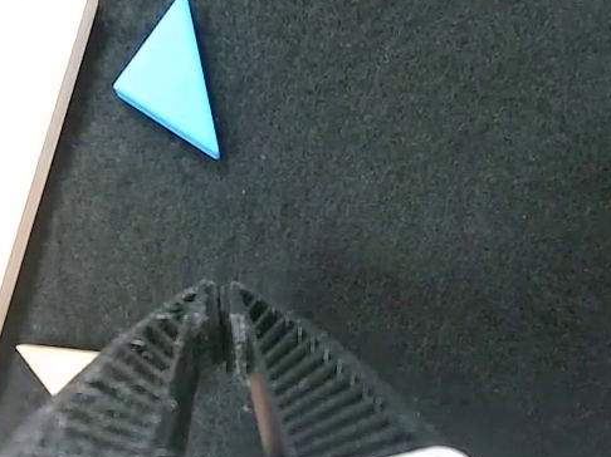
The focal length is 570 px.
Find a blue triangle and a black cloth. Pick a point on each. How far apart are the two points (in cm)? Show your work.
Blue triangle: pixel (161, 82), depth ≈ 15.5 cm
Black cloth: pixel (443, 178), depth ≈ 16.4 cm
Offset in the image plane ≈ 8.3 cm
Depth offset = 16.4 − 15.5 = 0.9 cm
Distance = √(offset in the image plane² + depth offset²) = √(8.3² + 0.9²) = 8.3 cm
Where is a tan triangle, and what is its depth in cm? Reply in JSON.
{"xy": [54, 364], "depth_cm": 14.6}
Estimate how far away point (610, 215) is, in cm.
16.6
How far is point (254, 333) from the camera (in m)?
0.12
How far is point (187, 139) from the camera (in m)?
0.16
